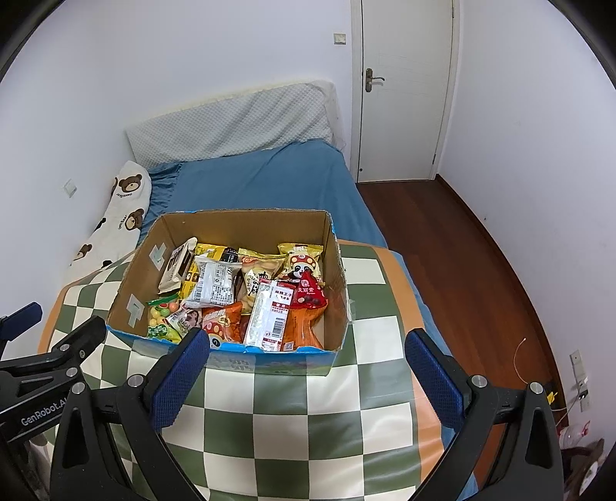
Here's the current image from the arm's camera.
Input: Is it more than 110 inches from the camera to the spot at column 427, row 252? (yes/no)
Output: no
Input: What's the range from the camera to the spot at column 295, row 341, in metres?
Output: Maybe 0.333 metres.
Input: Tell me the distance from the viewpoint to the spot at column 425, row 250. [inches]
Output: 59.5 inches from the camera.
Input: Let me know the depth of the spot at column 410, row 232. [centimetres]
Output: The spot at column 410, row 232 sits about 162.2 centimetres away.
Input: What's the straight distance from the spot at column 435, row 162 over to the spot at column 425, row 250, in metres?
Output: Just about 1.036 metres.
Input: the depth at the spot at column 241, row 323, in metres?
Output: Approximately 0.365 metres.
